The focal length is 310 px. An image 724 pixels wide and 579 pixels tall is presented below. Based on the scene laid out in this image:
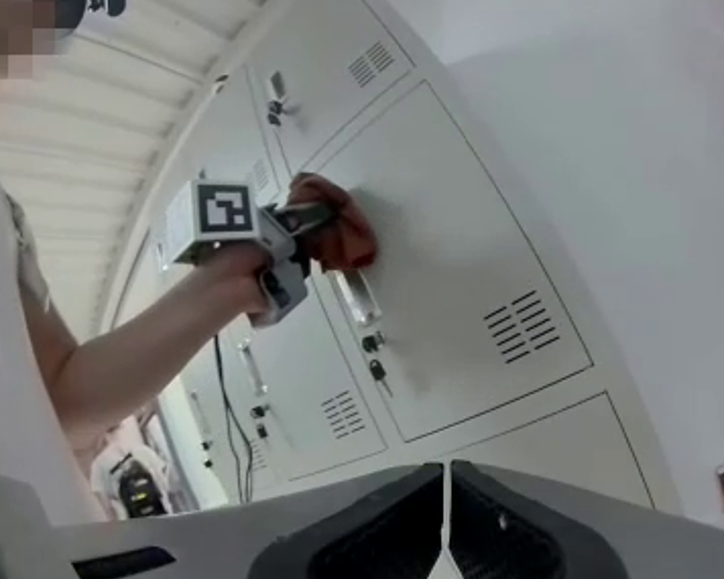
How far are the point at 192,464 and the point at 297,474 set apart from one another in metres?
2.442

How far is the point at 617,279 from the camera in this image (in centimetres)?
26.3

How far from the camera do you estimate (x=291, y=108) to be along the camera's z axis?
520mm

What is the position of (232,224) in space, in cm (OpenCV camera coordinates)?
(-12.7, -6.4, 30.1)

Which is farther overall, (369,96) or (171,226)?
(369,96)

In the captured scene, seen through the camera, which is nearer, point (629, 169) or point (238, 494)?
point (629, 169)

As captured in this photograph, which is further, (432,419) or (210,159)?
(210,159)

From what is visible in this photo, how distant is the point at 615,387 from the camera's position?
22.6cm

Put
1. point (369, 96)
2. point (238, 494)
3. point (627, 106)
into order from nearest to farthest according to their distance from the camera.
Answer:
point (627, 106) → point (369, 96) → point (238, 494)

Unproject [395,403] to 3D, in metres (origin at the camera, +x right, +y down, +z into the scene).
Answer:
(0.040, 0.148, 0.381)

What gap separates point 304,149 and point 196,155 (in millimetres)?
412

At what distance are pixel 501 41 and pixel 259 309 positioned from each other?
0.483 meters

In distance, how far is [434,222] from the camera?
354 mm

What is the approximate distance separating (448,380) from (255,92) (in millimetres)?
663

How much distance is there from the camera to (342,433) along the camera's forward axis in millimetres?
436

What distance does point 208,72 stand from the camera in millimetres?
1424

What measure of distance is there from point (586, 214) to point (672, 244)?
10.5cm

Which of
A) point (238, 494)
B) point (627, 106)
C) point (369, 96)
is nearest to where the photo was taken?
point (627, 106)

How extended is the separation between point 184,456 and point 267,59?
9.475ft

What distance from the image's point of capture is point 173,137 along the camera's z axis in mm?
1647

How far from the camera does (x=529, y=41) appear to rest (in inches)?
12.85

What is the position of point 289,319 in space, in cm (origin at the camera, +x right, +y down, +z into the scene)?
(-11.6, 4.8, 49.9)

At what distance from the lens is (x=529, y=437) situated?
0.276 m
